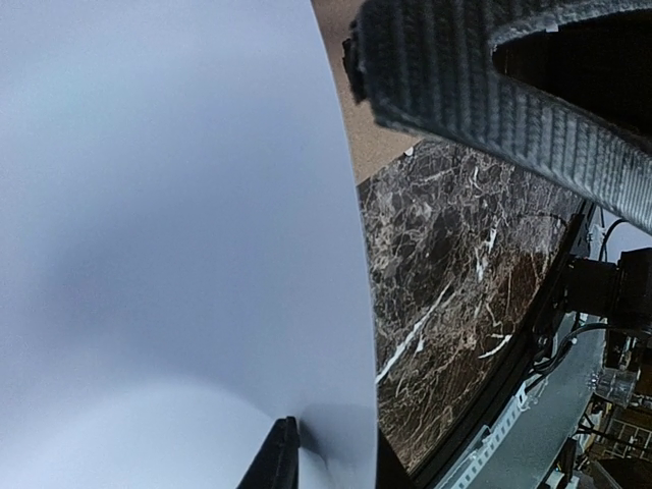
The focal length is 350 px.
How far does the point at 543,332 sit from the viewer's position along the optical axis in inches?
12.26

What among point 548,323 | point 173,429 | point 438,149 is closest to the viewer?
point 173,429

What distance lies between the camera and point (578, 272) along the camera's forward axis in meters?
0.32

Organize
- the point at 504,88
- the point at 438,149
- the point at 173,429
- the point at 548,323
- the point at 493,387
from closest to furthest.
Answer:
1. the point at 504,88
2. the point at 173,429
3. the point at 438,149
4. the point at 493,387
5. the point at 548,323

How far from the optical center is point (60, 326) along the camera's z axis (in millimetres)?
108

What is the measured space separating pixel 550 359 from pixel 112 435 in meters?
0.44

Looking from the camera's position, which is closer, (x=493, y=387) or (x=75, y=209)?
(x=75, y=209)

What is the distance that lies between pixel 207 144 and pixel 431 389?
217mm

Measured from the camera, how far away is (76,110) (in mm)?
104

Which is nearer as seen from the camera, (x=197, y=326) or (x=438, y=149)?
(x=197, y=326)

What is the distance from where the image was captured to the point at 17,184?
0.10m

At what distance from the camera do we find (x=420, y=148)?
7.88 inches

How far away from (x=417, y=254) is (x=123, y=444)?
0.614 ft

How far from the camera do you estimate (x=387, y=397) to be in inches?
8.20

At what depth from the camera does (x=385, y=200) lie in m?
0.19

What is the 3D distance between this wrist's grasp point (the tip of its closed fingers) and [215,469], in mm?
89

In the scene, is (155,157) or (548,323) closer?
(155,157)

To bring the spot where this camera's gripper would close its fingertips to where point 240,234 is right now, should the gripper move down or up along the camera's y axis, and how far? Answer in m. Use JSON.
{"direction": "up", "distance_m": 0.059}

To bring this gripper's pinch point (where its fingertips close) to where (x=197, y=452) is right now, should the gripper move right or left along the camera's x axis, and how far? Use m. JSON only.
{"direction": "left", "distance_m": 0.058}

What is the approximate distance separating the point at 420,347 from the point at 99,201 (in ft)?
0.66

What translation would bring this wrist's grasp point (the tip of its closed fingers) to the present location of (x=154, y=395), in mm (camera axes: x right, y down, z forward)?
(-71, 9, 36)

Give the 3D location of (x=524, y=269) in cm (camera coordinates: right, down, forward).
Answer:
(19.4, 2.2, 28.8)

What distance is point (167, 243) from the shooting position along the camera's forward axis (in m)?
0.13

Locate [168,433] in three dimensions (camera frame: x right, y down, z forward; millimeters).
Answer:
(-65, 82, 129)

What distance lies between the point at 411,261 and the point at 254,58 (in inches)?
5.55

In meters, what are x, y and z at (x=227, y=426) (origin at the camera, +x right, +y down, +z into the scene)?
(-0.042, 0.085, 0.147)

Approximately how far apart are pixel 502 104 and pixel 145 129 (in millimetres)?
125
